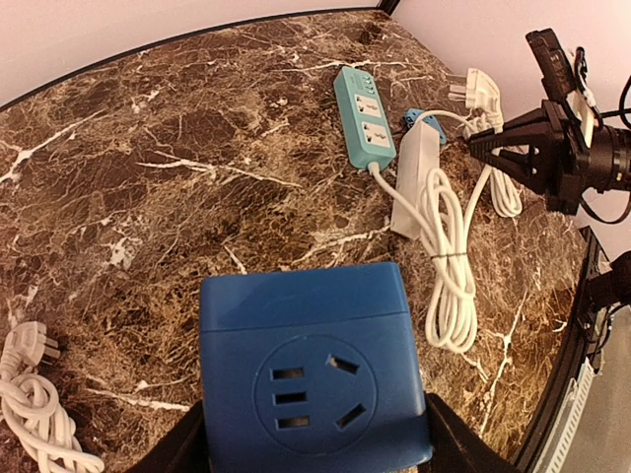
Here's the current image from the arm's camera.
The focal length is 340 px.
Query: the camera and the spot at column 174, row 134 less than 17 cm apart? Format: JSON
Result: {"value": false}
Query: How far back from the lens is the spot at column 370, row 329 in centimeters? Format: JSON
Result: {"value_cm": 8.5}
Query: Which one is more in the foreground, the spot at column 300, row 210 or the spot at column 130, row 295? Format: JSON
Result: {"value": "spot at column 130, row 295"}
